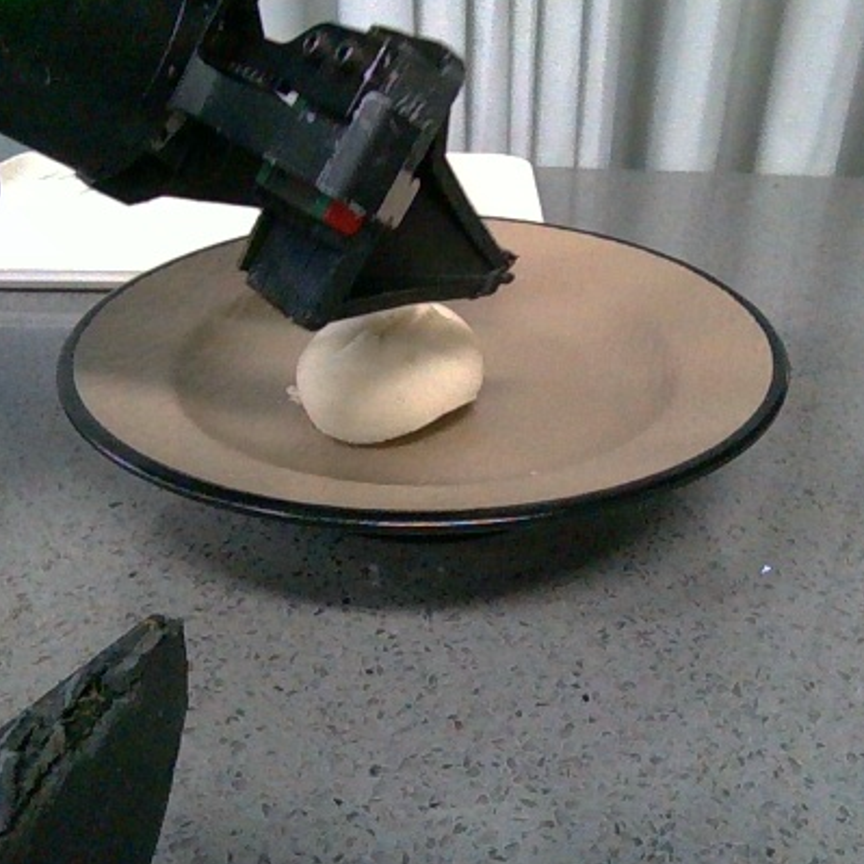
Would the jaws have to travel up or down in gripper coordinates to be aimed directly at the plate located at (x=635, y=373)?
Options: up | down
down

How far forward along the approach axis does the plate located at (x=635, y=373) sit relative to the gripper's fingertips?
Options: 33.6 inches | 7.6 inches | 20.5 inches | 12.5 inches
7.6 inches

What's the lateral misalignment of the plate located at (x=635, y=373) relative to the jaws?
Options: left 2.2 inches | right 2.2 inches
right 2.2 inches

